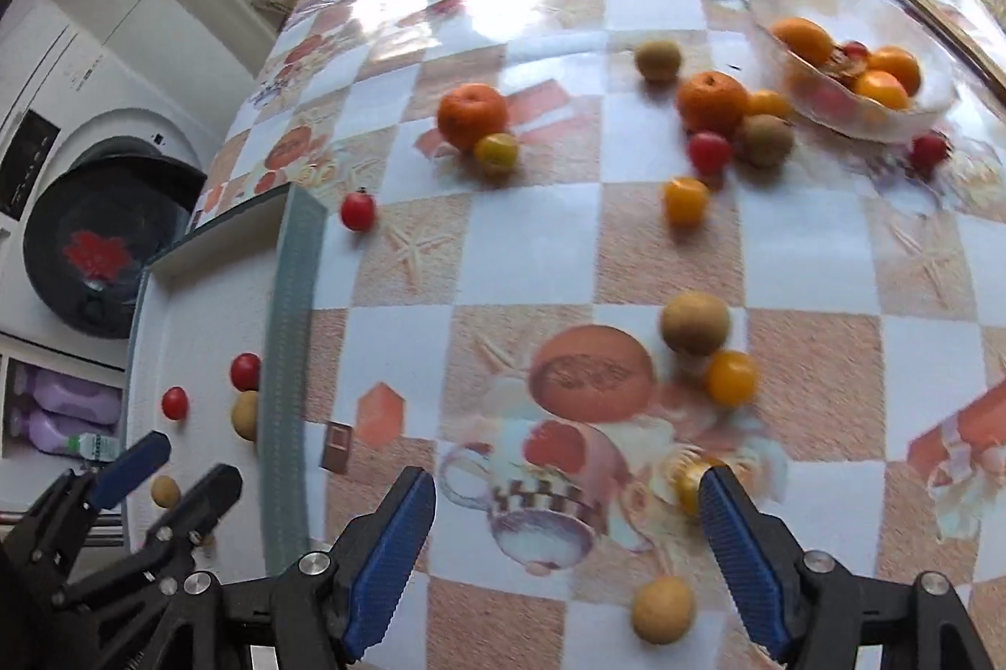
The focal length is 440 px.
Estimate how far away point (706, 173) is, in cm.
18.5
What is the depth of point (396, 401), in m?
0.201
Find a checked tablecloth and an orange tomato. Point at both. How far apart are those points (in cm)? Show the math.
Checked tablecloth: at (814, 270), depth ≈ 17.2 cm
Orange tomato: at (731, 378), depth ≈ 15.5 cm
Gap in the image plane ≈ 6.7 cm
Depth gap = 17.2 − 15.5 = 1.7 cm
Straight-line distance = √(gap in the image plane² + depth gap²) = √(6.7² + 1.7²) = 6.9 cm
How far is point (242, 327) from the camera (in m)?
0.233
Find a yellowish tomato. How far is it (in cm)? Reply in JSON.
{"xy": [496, 152], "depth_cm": 19.9}
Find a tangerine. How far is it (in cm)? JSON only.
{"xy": [472, 116], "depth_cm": 19.6}
